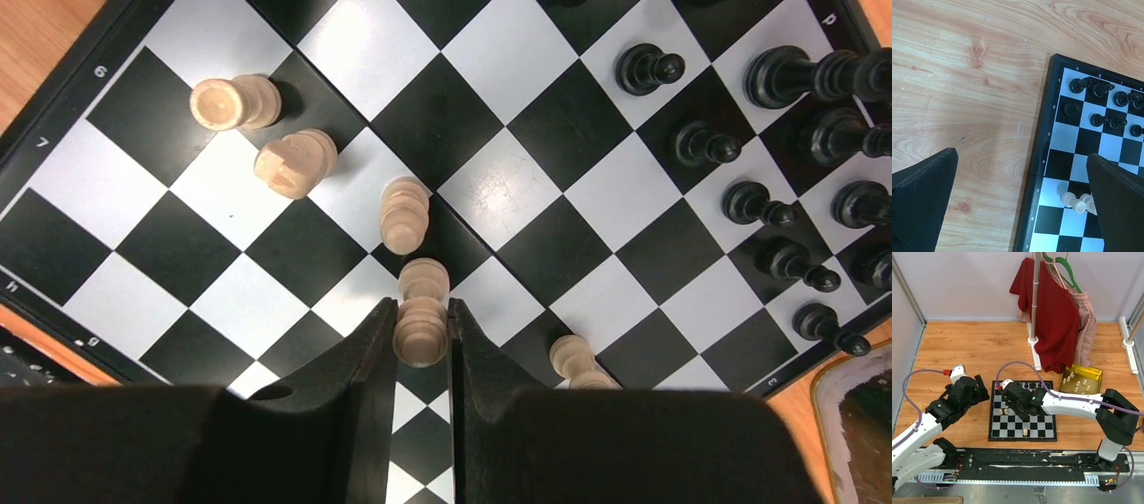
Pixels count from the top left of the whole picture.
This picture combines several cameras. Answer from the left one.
Between pixel [731, 232] and pixel [406, 19], the one closer to the camera is pixel [406, 19].
From where the picture was taken, the board seen at [211, 252] is about 6.3 inches away.
Looking through the camera, pixel [706, 128] is about 5.8 inches away.
The depth gap between pixel [401, 200] and the farther pixel [768, 313] is 1.9 inches.
The vector from the board seen at [211, 252] to pixel [621, 63] has a length of 6.0 inches.
